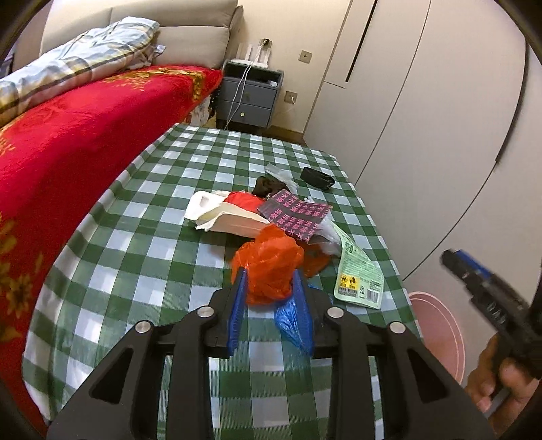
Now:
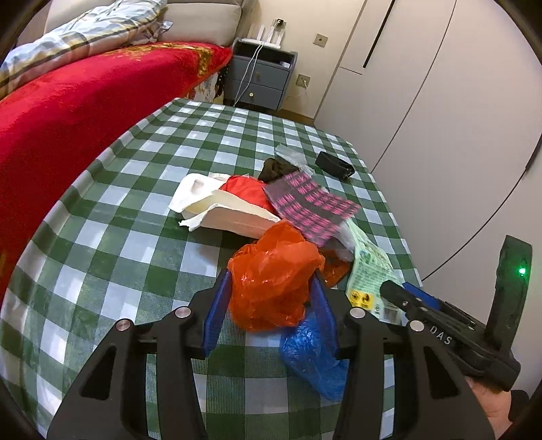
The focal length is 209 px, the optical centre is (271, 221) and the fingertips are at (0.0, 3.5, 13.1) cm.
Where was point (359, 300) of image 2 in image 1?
[347, 282]
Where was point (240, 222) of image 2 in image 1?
[241, 225]
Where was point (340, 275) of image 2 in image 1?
[321, 266]
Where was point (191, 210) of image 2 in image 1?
[203, 217]
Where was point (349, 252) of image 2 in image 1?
[334, 244]
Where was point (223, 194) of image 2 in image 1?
[227, 205]
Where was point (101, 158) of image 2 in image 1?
[120, 179]
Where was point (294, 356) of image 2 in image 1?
[286, 322]
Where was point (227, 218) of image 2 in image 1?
[231, 222]
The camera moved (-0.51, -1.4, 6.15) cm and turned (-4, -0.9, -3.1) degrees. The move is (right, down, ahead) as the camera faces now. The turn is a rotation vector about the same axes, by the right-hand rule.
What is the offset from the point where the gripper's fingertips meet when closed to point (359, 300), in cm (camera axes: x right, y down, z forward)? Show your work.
Same point in image 1: (347, 282)
Lens distortion: too large to triangulate
Depth by eye ≈ 17.4 cm
Right of the camera ≈ 8.3 cm
Down from the camera ≈ 7.5 cm
Offset = (right, down, depth) − fingertips = (8.3, 7.5, 17.4) − (0.0, 3.5, 13.1) = (8.3, 4.0, 4.3) cm
Is that point where the fingertips would close? no
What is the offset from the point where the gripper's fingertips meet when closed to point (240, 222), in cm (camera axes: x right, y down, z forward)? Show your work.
Same point in image 1: (241, 225)
Lens distortion: too large to triangulate
Depth by eye ≈ 15.4 cm
Right of the camera = (x − centre x) × depth ÷ focal length = (240 − 271) × 15.4 ÷ 209 = -2.3 cm
Down from the camera = (y − centre y) × depth ÷ focal length = (222 − 221) × 15.4 ÷ 209 = 0.1 cm
Offset = (right, down, depth) − fingertips = (-2.3, 0.1, 15.4) − (0.0, 3.5, 13.1) = (-2.3, -3.4, 2.3) cm
Is that point where the fingertips would close? no
